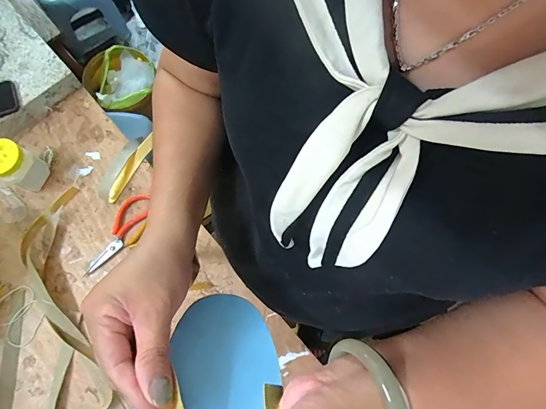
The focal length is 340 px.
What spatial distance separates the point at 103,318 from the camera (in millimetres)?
221

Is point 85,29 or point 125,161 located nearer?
point 125,161

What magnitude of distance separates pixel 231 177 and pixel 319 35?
206mm

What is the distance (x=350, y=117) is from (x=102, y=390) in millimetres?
651

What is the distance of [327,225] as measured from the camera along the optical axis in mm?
213

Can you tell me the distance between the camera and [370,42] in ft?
0.522

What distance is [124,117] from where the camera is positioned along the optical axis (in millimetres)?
1138

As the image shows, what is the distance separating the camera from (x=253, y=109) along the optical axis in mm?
220

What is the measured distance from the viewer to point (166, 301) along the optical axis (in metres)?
0.234

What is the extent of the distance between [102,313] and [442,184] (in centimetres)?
21.7

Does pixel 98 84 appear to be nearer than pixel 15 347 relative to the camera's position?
No

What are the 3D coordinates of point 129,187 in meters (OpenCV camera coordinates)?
(-0.304, -0.035, 0.692)

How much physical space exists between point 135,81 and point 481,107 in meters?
1.299

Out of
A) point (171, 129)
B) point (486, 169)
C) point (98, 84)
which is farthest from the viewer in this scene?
point (98, 84)

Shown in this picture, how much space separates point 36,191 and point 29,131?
143mm

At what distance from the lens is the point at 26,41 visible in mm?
699

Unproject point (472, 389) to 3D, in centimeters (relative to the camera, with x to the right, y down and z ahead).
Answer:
(12.8, 11.9, 24.1)

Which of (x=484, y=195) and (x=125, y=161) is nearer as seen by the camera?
(x=484, y=195)

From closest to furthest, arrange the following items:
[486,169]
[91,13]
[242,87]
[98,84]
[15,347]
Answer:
1. [486,169]
2. [242,87]
3. [15,347]
4. [98,84]
5. [91,13]

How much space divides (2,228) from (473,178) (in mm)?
794

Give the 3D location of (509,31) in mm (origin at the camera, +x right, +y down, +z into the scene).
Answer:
(96, -71, 149)

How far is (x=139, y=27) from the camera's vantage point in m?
1.568

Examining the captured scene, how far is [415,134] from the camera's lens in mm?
166
